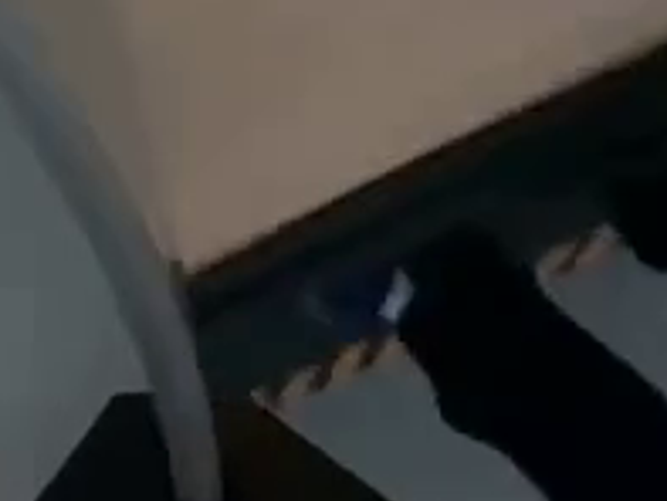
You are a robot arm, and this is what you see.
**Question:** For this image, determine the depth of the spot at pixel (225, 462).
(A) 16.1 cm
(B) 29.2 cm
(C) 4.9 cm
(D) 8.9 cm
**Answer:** D

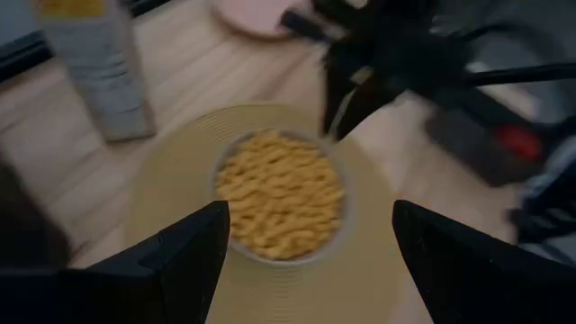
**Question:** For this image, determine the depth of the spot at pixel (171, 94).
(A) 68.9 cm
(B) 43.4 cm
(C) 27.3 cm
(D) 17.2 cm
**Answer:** B

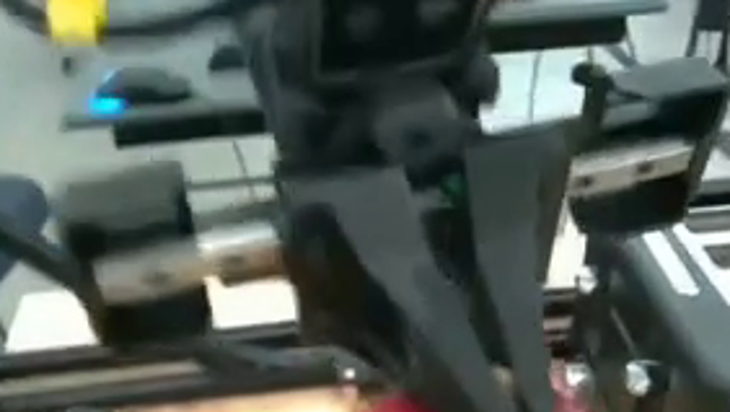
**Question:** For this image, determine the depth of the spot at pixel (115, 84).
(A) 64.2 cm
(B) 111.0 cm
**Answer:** B

